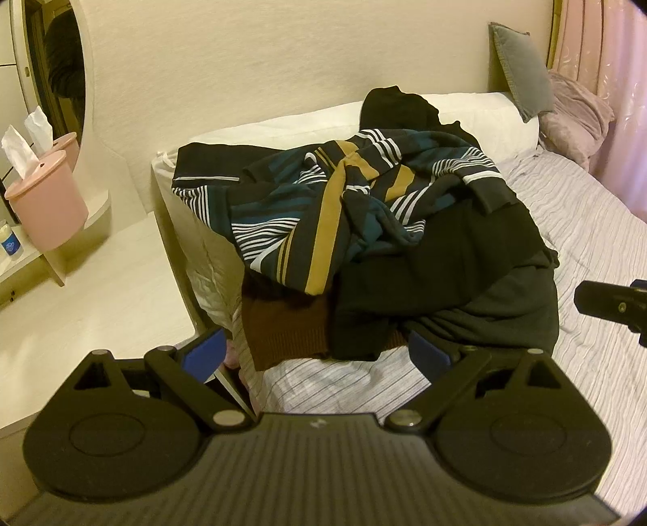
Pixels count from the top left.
- What distance separates the surface at (484,151) from the camera? Use a full sentence.
- Seen from the camera, the surface at (484,151) lies at a depth of 0.772 m.
- Distance from camera to the surface at (490,122): does it exceed 0.4 m? Return a boolean.
- True
- Can you tell how far the surface at (513,319) is from the camera? Use a full sentence.
- Relative to the camera, the surface at (513,319) sits at a depth of 0.380 m.
- Let me know the depth of the surface at (354,340). Use a full sentence.
- The z-distance from the camera to the surface at (354,340) is 0.408 m.
- Which is further off, the surface at (347,321) or the surface at (382,85)? Use a full sentence.
- Between the surface at (347,321) and the surface at (382,85), the more distant from the lens is the surface at (382,85).
- How far into the scene is the surface at (480,73), counting from the camera? Use a full sentence.
- The surface at (480,73) sits 0.853 m from the camera.
